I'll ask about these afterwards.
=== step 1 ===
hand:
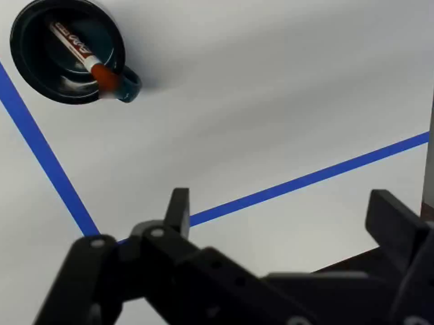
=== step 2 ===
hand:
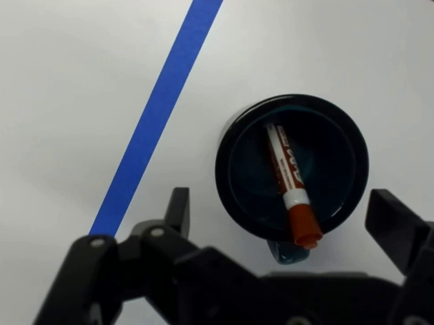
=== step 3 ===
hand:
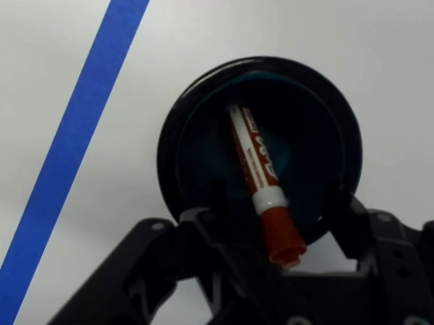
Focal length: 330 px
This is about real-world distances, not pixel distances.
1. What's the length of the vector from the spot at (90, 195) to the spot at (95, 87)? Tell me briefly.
~7.8cm
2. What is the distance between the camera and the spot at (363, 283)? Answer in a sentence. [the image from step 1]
It's about 9.4cm away.
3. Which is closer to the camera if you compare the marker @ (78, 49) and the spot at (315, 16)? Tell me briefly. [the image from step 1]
the marker @ (78, 49)
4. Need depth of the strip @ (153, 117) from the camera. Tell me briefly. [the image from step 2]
Roughly 30.1cm from the viewpoint.
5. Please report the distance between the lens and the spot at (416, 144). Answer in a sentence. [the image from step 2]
It's 31.2cm away.
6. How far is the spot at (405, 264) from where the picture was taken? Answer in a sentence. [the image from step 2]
It's about 12.9cm away.
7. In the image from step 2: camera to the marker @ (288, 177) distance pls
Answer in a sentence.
It's roughly 24.0cm from the lens.
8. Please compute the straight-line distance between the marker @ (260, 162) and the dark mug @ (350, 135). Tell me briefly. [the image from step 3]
~4.9cm
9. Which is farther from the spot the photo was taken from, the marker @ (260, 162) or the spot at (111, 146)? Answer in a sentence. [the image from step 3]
I'd go with the spot at (111, 146).
